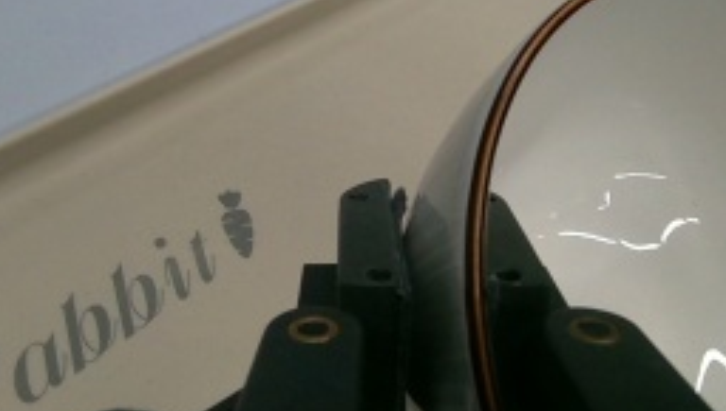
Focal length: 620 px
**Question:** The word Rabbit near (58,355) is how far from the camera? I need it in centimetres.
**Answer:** About 14.5 cm

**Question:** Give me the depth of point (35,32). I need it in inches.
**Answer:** About 7.1 in

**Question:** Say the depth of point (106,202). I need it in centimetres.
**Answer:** About 16.4 cm

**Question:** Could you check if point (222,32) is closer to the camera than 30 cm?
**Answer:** Yep

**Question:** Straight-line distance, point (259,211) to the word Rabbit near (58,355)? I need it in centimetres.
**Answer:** About 6.3 cm

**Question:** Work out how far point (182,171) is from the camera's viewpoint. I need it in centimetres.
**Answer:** About 17.4 cm

